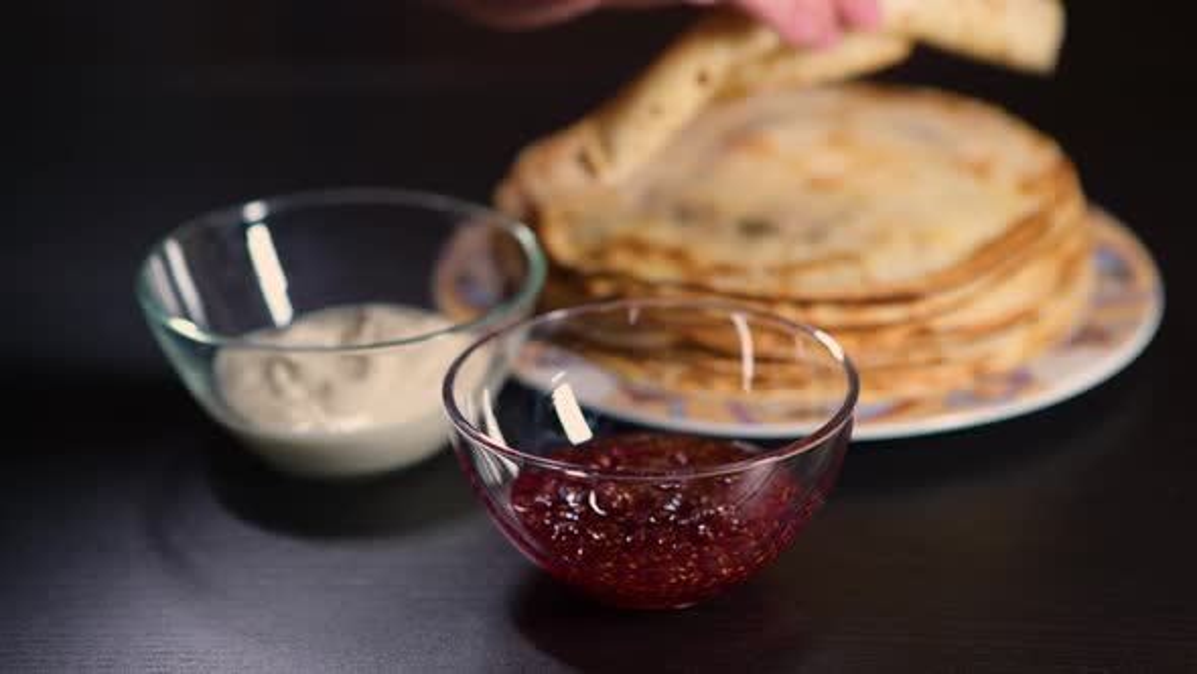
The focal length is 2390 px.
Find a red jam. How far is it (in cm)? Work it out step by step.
Pixel: (658, 520)
Edge pixels: (520, 524), (820, 504)
Size in the image = √((820 − 520)² + (524 − 504)²) = 301 px
Real size ≈ 8.5 cm
Distance = focal length × real size ÷ size in the image = 2390 × 8.5 ÷ 301 = 67.5 cm
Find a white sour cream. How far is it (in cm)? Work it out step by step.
Pixel: (341, 390)
Edge pixels: (220, 411), (469, 342)
Size in the image = √((469 − 220)² + (411 − 342)²) = 258 px
Real size ≈ 8.1 cm
Distance = focal length × real size ÷ size in the image = 2390 × 8.1 ÷ 258 = 75.0 cm
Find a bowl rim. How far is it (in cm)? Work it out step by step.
Pixel: (668, 474)
Edge pixels: (441, 392), (859, 392)
Size in the image = 859 − 441 = 418 px
Real size ≈ 11.7 cm
Distance = focal length × real size ÷ size in the image = 2390 × 11.7 ÷ 418 = 66.9 cm
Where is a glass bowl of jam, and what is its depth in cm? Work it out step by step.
Pixel: (636, 469)
Edge pixels: (457, 445), (847, 441)
Size in the image = √((847 − 457)² + (445 − 441)²) = 390 px
Real size ≈ 11.7 cm
Distance = focal length × real size ÷ size in the image = 2390 × 11.7 ÷ 390 = 71.7 cm
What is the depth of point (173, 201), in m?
1.025
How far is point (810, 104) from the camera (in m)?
0.891
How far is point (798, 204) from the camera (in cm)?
82.0
